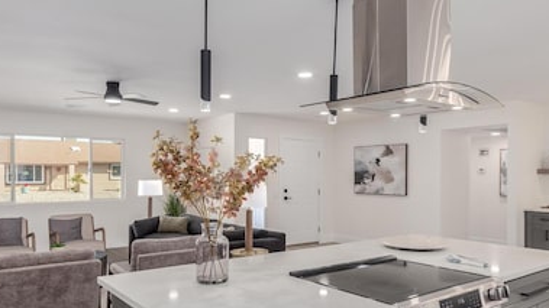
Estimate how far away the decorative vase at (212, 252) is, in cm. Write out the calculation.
Edge pixels: (211, 220), (211, 284)
Actual span ≈ 28.8 cm
Span in the image = 284 - 220 = 64 px
Focal length ≈ 450 px
Depth = focal length · actual span / span in the image = 450 · 28.8 / 64 = 202.5 cm
